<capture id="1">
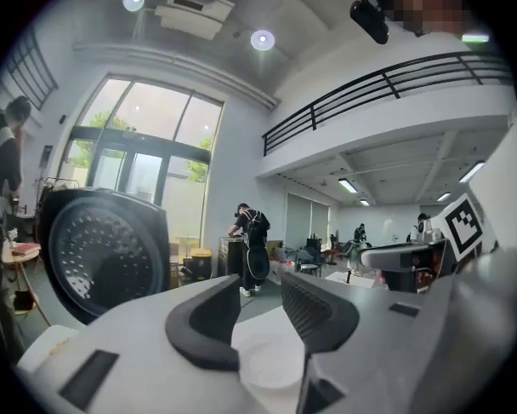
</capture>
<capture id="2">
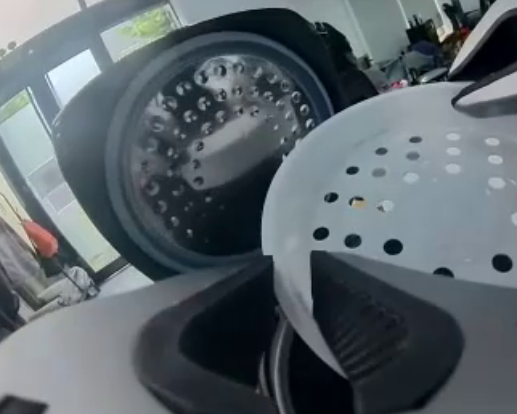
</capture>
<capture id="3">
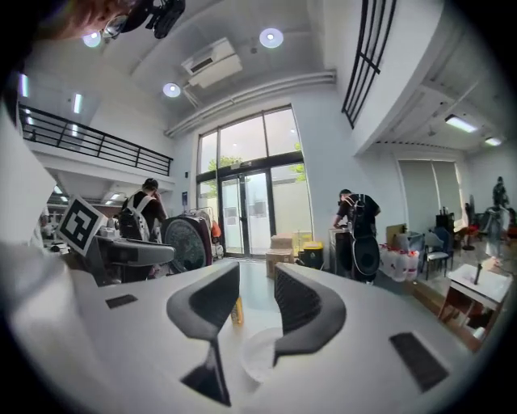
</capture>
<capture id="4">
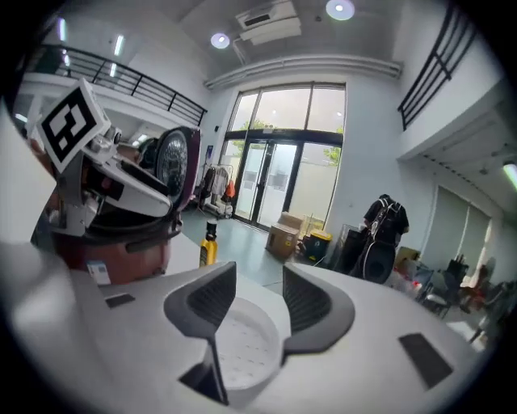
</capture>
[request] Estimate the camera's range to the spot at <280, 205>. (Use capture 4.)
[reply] Estimated at 9.8 feet.
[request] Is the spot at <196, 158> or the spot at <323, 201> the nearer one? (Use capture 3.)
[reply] The spot at <323, 201> is closer to the camera.
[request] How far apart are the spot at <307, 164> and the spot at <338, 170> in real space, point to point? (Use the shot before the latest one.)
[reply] Just about 2.2 feet.
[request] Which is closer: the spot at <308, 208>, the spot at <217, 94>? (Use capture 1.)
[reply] The spot at <217, 94>, it seems.
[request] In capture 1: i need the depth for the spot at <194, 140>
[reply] About 8.7 feet from the camera.
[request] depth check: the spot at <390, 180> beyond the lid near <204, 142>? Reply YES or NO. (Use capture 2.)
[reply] NO.
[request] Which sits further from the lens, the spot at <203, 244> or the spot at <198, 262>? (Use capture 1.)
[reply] The spot at <203, 244>, I'd say.
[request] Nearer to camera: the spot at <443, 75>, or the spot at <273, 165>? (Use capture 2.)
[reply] The spot at <273, 165> is closer.
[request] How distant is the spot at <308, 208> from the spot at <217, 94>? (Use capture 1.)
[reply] The distance is about 15.3 feet.
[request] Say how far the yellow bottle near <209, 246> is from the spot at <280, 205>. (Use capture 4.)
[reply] About 8.9 feet.
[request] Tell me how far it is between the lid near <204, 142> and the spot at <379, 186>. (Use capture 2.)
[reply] Close to 0.5 feet.
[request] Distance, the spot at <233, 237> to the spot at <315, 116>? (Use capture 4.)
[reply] Around 11.3 feet, point to point.
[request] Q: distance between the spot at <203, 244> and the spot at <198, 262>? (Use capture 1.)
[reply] 1.5 feet or so.
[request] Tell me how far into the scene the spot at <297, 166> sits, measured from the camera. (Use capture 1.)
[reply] Estimated at 9.6 feet.
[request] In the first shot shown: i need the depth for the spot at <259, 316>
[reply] Somewhere near 1.6 feet.
